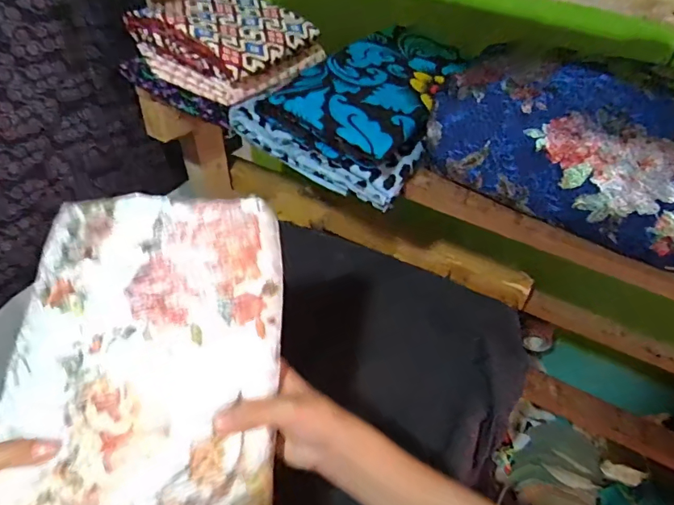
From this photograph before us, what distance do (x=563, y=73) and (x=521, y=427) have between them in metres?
0.577

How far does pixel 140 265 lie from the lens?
0.345 metres

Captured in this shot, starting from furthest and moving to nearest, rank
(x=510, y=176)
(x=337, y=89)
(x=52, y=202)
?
(x=52, y=202)
(x=337, y=89)
(x=510, y=176)

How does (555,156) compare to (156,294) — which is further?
(555,156)

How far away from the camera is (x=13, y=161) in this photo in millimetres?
617

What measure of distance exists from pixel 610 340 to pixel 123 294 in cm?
63.0

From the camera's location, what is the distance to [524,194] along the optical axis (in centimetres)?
44.2

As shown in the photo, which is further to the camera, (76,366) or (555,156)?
(555,156)

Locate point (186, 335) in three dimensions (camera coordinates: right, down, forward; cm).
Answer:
(-10.2, 5.6, 33.3)

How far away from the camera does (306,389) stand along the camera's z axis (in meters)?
0.379

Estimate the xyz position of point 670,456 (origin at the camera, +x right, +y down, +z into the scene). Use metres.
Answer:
(0.394, 0.240, 0.524)

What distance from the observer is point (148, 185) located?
79.6 cm

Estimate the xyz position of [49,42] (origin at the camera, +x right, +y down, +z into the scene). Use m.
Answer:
(-0.345, -0.256, 0.599)

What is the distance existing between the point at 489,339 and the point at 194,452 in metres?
0.377

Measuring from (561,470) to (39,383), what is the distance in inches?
27.25

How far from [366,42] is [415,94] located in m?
0.123

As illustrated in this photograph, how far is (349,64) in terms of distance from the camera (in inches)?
21.09

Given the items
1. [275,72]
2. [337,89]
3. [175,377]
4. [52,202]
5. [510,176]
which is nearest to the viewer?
[175,377]

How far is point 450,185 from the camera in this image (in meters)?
0.497

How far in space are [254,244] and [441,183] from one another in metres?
0.238

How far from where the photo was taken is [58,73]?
2.043 feet

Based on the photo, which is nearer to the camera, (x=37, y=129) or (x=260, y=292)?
(x=260, y=292)

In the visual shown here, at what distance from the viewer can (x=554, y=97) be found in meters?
0.420
